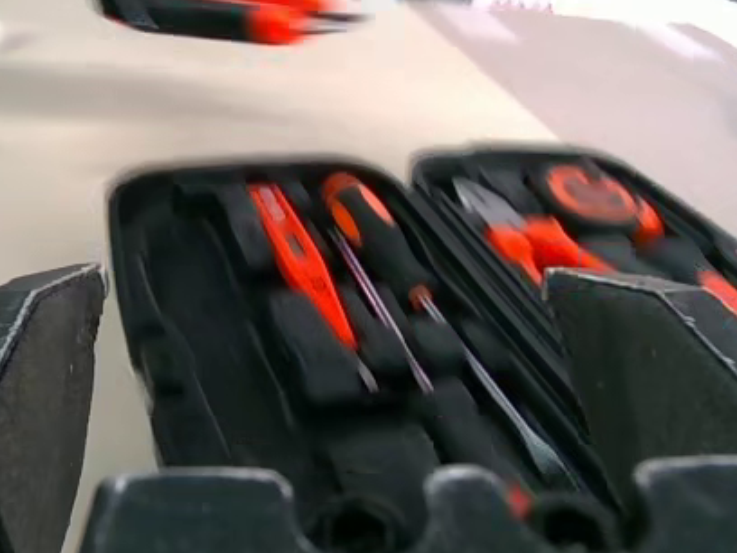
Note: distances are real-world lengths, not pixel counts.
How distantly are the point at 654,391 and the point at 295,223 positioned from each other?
0.823ft

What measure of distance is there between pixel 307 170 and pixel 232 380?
13.4 centimetres

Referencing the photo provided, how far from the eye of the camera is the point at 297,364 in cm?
25.3

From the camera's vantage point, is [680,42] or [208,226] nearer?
[208,226]

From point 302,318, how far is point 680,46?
741 mm

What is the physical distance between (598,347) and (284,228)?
0.234m

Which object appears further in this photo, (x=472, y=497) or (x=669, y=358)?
(x=669, y=358)

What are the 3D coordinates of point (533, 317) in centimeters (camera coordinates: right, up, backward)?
(6.4, -1.6, -29.0)

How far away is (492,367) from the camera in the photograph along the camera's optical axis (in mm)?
274

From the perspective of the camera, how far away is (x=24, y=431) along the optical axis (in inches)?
2.55

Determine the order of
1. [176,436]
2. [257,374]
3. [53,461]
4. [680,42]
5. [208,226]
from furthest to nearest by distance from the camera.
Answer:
[680,42] → [208,226] → [257,374] → [176,436] → [53,461]

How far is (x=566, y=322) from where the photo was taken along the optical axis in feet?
0.325

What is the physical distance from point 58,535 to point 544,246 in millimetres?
290

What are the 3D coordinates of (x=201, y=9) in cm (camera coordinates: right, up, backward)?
(-7.7, 12.4, -32.0)

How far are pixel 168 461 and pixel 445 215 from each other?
18.5 centimetres

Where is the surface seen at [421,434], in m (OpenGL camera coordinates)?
(0.017, -0.052, -0.237)

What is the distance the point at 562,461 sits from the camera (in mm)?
251

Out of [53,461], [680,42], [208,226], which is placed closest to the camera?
[53,461]

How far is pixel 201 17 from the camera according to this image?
0.323 m

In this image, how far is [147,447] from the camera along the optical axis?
0.234 m

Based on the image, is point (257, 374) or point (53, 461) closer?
point (53, 461)

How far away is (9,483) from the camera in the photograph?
61 mm

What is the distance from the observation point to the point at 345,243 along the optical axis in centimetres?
31.9
